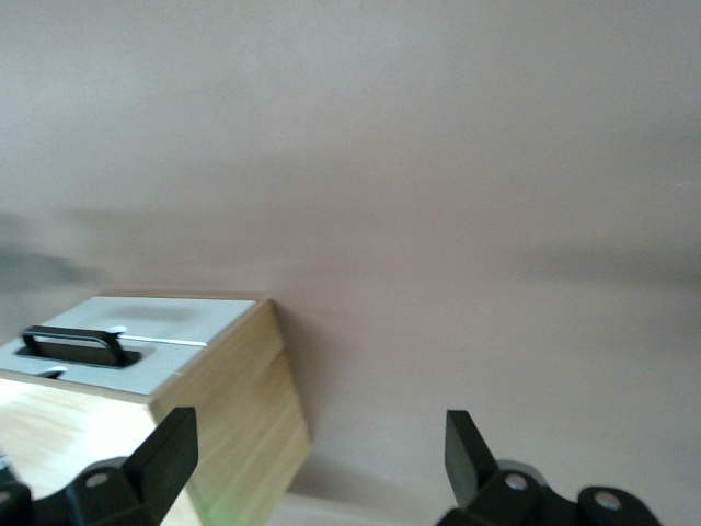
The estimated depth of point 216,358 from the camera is 46.4 centimetres.
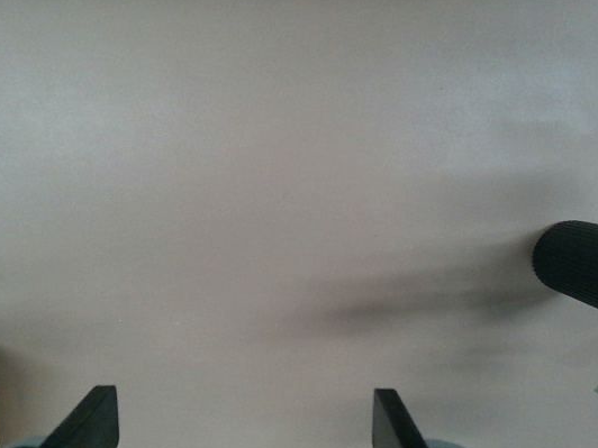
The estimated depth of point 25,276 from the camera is 54.7 centimetres.
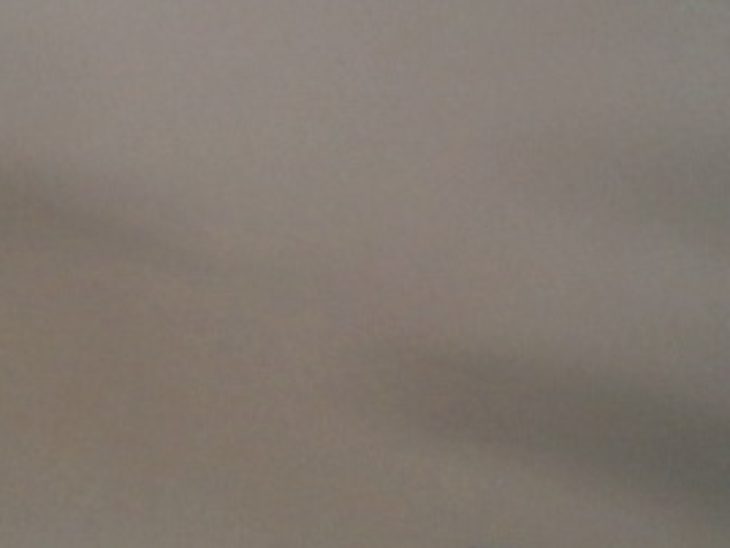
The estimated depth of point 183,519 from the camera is 43.7 centimetres.
